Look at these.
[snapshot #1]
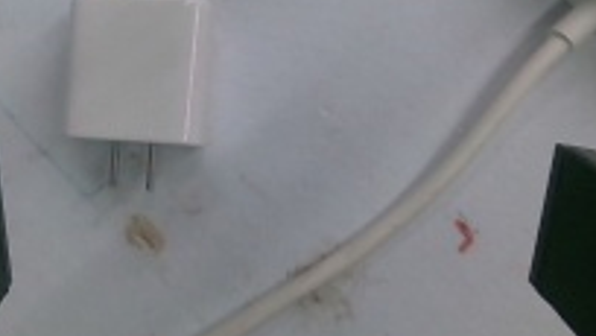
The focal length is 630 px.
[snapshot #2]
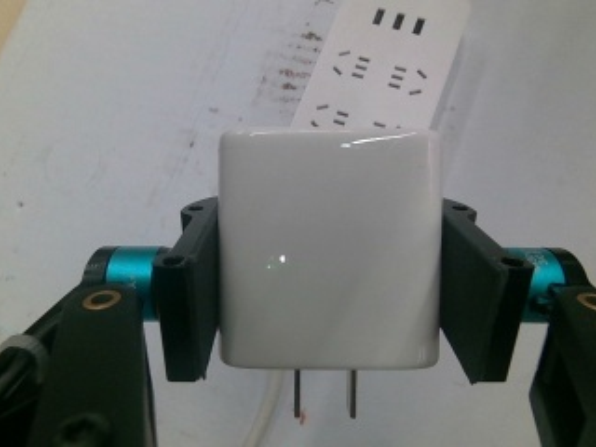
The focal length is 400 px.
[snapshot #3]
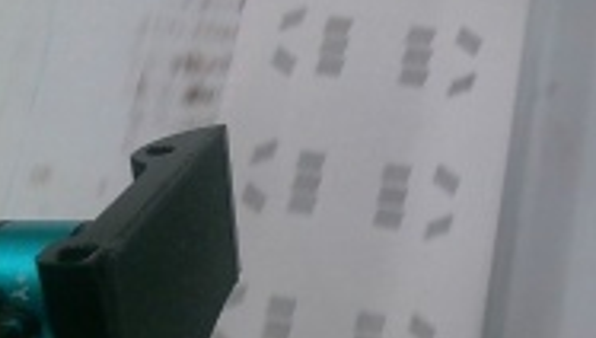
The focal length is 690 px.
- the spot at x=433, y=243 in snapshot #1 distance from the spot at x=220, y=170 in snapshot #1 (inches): 3
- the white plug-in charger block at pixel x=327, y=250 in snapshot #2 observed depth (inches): 3
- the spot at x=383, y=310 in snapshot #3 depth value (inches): 7
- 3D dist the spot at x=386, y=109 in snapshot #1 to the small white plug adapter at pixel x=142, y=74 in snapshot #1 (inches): 3
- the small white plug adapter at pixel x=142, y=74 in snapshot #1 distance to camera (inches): 8
